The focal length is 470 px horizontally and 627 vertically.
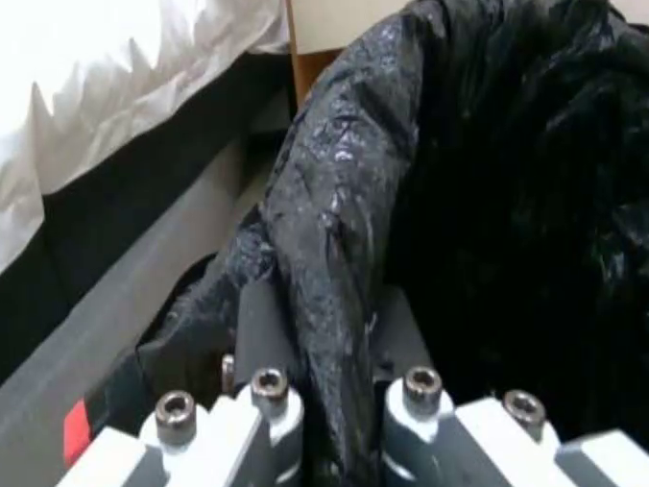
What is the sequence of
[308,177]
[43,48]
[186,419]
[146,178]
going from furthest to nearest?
[146,178]
[43,48]
[308,177]
[186,419]

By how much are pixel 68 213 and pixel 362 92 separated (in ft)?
1.68

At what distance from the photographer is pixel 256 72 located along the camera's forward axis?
3.456 feet

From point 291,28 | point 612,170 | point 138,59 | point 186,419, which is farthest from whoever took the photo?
point 291,28

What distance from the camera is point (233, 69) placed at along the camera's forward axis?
93.7cm

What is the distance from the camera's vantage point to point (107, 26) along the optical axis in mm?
559

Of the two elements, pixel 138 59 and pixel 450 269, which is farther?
pixel 138 59

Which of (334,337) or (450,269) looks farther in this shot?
(450,269)

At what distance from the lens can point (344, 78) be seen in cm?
14.8

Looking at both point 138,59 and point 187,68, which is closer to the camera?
point 138,59

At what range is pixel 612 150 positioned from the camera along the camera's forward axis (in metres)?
0.20

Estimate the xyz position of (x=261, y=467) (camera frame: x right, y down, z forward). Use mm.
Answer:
(-12, 32, 86)

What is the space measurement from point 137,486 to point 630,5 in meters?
1.38

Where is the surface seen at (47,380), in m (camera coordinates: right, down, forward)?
(-0.318, 0.118, 0.498)

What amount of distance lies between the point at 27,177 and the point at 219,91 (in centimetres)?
50.5

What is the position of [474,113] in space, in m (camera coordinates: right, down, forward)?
(0.055, -0.036, 0.184)

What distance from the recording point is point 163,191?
74.8 centimetres

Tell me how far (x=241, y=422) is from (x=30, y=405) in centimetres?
50.9

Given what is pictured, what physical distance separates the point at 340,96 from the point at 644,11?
4.257 ft

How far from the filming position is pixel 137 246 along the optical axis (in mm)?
691

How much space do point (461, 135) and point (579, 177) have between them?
5.7cm

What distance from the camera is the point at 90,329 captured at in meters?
0.57

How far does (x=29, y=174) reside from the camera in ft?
1.43
